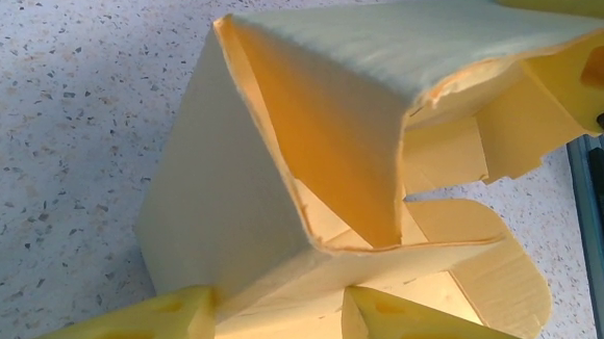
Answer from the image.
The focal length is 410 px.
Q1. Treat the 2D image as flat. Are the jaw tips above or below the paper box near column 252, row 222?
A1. below

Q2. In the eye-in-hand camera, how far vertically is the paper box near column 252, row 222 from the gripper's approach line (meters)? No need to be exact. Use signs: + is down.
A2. -0.03

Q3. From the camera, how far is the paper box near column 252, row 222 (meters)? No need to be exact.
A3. 0.07

